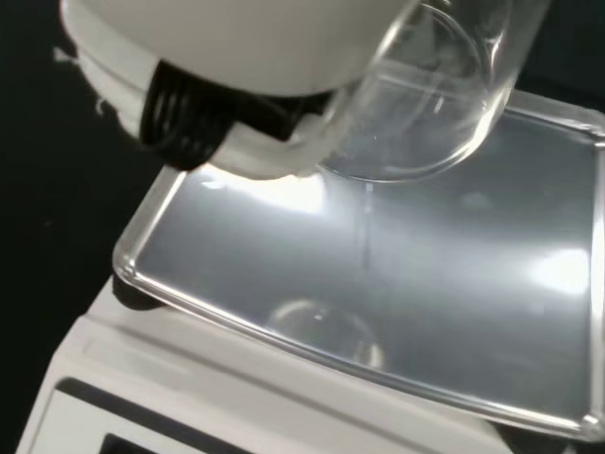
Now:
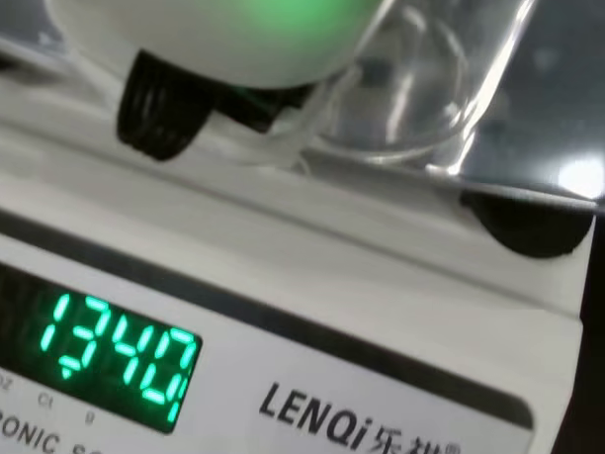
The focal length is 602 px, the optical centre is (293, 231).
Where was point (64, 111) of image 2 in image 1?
[199, 337]
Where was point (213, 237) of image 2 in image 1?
[307, 440]
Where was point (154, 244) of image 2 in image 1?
[267, 444]
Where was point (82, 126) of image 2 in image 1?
[212, 349]
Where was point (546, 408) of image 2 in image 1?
out of view
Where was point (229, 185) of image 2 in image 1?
[317, 398]
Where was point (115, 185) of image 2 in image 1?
[237, 397]
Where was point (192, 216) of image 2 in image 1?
[292, 422]
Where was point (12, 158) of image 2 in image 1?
[165, 375]
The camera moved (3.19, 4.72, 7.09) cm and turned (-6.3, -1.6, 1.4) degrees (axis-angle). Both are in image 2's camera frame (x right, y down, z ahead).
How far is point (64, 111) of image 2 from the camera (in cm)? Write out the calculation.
Same point in image 1: (199, 337)
Lens distortion: small
Corrected for the turn = (199, 337) rotated by (6.3, 1.6, -1.4) degrees = (219, 272)
Parallax in y = 272 - 111 = 161 px
Pixels from centre = 272 - 231 = 41 px
Depth = (focal length * move down - pixels from centre * move ahead) / parallax = (602 * 4.72 - 41 * 7.09) / 161 = (2841.44 - 290.69) / 161 = 2550.75 / 161 = 15.8 cm
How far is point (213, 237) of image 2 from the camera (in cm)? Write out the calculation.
Same point in image 1: (307, 440)
Lens distortion: small
Corrected for the turn = (307, 440) rotated by (6.3, 1.6, -1.4) degrees = (327, 368)
Parallax in y = 368 - 237 = 131 px
Pixels from centre = 368 - 231 = 137 px
Depth = (focal length * move down - pixels from centre * move ahead) / parallax = (602 * 4.72 - 137 * 7.09) / 131 = (2841.44 - 971.33) / 131 = 1870.11 / 131 = 14.3 cm
